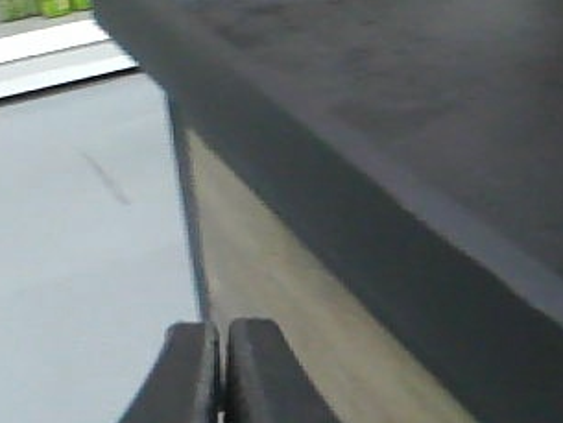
Input: what is distance of pixel (39, 217) to the camera
Use millimetres.
Output: ~2124 millimeters.
Input: depth from camera for the counter near (423, 98)
Use millimetres.
Output: ~845 millimeters.
Input: Can you see whether pixel (137, 215) or pixel (349, 331) is farther from the camera?
Output: Pixel (137, 215).
Input: Does pixel (416, 329) appear deeper in the image than pixel (514, 141)?
Output: No.
Input: Who's closer to the camera, pixel (191, 374) or pixel (264, 56)?
Output: Pixel (191, 374).
Input: Quick check: how far is pixel (137, 215) from the counter near (423, 98) in millimetres?
Output: ~1337 millimeters.
